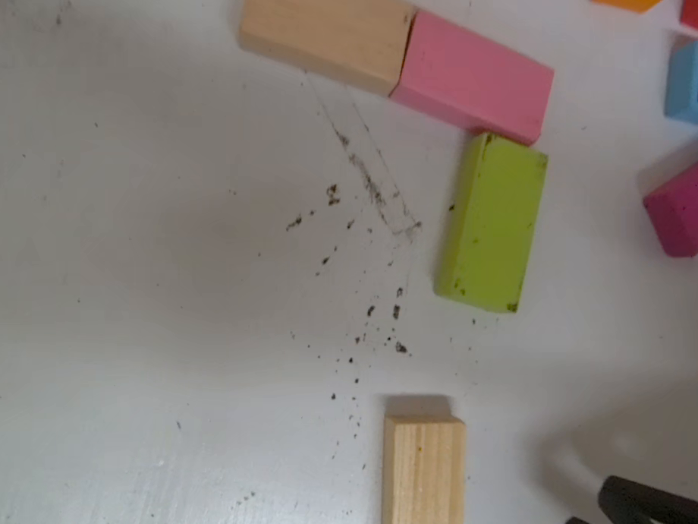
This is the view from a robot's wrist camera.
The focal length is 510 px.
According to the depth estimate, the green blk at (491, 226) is 7.6 inches from the camera.
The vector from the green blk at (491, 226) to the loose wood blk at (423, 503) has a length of 3.9 inches.
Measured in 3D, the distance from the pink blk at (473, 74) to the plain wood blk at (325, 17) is 2.3 inches.
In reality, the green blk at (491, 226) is 1.3 inches wide.
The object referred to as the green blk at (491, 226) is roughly 2.4 inches long.
